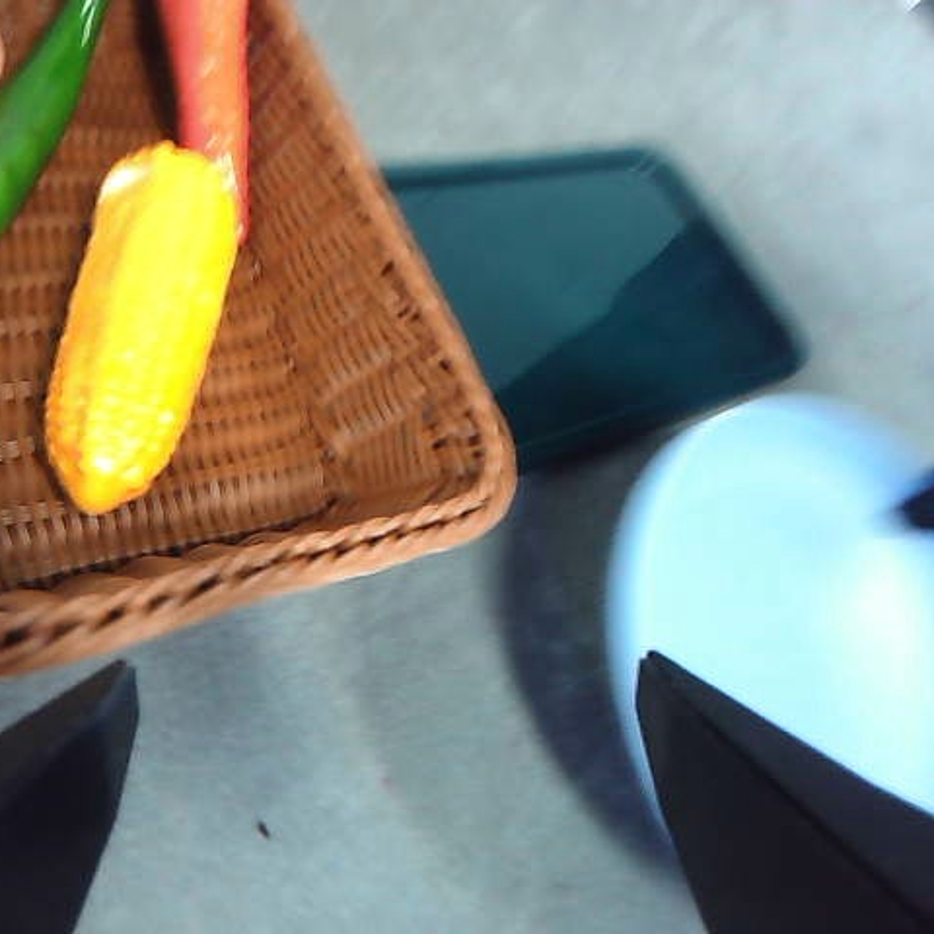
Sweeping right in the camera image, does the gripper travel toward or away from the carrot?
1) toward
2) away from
2
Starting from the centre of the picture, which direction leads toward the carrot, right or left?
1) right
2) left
2
